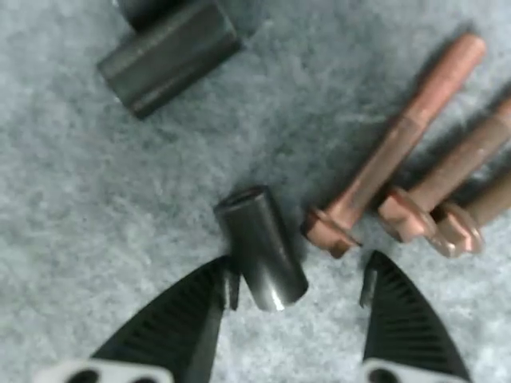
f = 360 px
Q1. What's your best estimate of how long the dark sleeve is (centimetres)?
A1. 3.7

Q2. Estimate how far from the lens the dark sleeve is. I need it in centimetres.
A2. 10.4

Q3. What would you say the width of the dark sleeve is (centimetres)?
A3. 1.8

